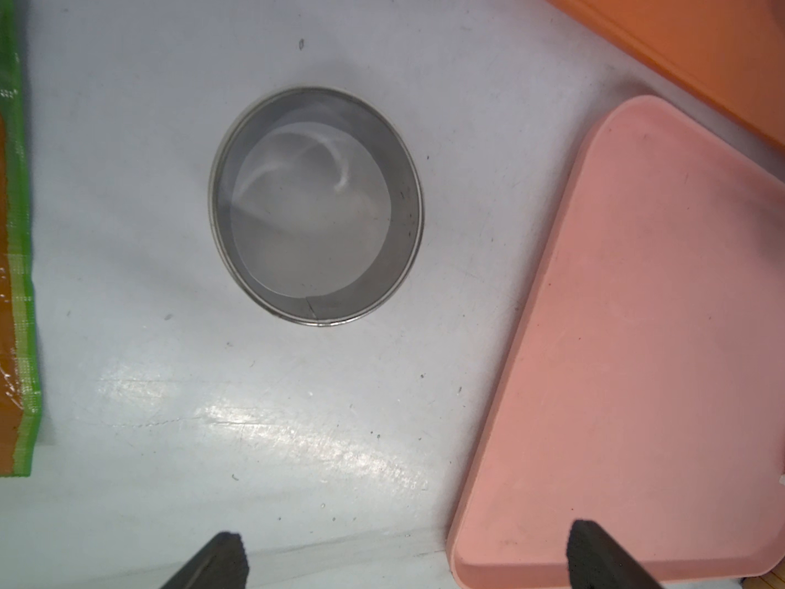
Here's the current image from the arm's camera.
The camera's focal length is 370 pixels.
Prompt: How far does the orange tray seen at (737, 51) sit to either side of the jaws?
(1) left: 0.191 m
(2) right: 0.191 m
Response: 2

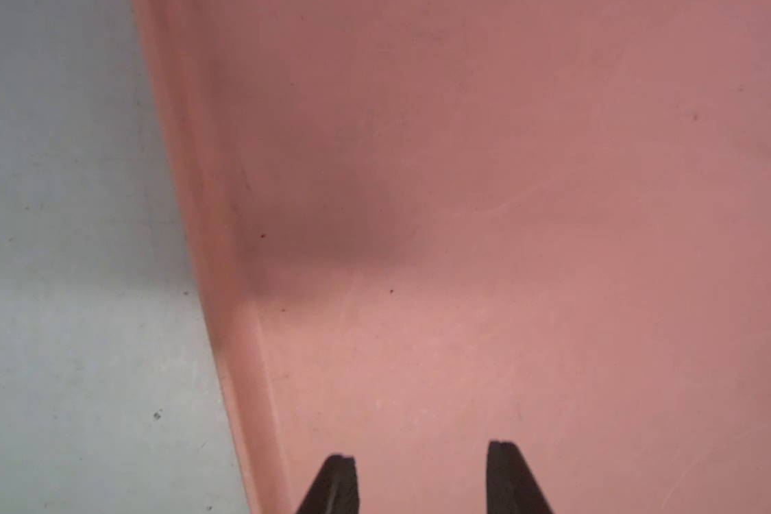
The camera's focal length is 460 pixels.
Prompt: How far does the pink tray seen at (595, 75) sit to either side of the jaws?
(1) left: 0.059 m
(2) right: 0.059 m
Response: 2

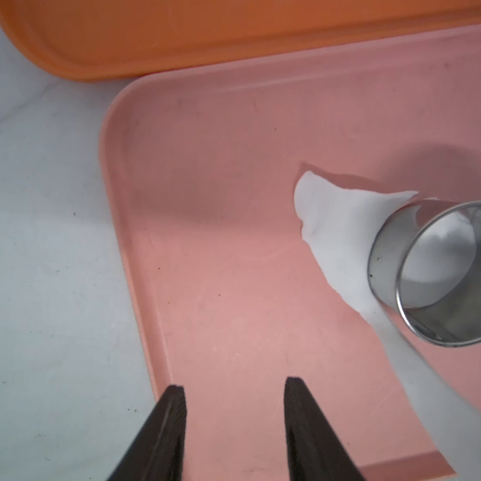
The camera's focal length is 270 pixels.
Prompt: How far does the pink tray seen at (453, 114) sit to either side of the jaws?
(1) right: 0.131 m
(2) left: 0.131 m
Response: 1

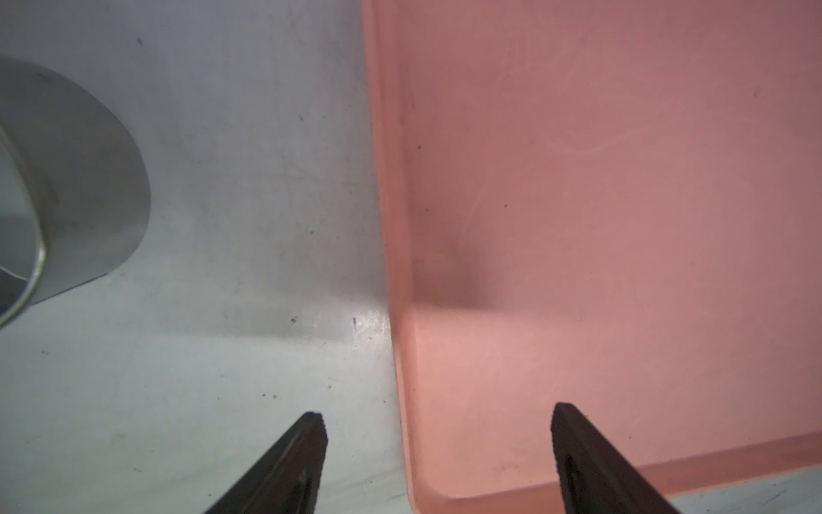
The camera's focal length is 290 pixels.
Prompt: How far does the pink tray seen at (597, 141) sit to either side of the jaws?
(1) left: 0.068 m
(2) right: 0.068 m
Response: 2

